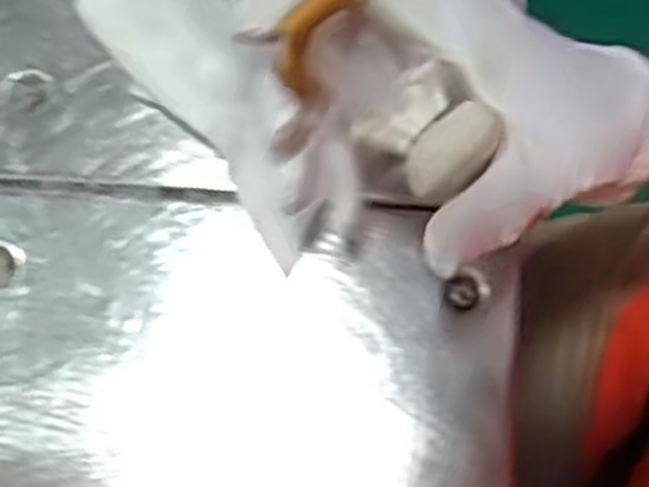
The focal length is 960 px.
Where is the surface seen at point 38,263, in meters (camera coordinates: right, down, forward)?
(-0.110, 0.008, 0.382)

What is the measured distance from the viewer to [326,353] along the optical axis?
0.388 metres

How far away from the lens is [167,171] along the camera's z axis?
0.387 m

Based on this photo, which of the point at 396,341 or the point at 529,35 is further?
the point at 396,341

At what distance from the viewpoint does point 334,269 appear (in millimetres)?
386

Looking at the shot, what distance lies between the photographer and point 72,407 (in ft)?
1.206

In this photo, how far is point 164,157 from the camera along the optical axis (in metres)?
0.386

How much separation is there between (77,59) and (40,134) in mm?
34

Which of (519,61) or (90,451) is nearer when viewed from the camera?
(519,61)

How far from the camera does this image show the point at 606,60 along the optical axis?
1.056 feet

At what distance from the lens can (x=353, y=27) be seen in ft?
0.973

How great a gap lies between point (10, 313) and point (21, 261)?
21 millimetres

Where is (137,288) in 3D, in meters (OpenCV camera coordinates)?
(-0.071, 0.017, 0.377)

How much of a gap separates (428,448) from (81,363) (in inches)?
5.42

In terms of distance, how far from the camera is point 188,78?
37.8cm

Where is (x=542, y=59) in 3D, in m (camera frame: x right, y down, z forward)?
(0.070, -0.059, 0.305)

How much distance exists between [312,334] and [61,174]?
0.117 meters

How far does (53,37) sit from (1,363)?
13.3cm

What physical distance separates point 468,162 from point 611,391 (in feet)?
0.896

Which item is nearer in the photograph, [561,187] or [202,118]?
[561,187]

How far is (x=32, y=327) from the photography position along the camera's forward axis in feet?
1.230
